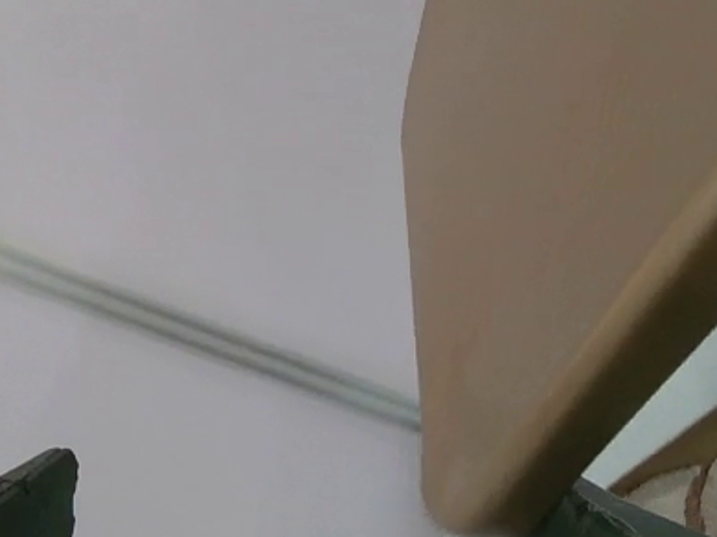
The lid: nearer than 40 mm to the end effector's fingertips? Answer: no
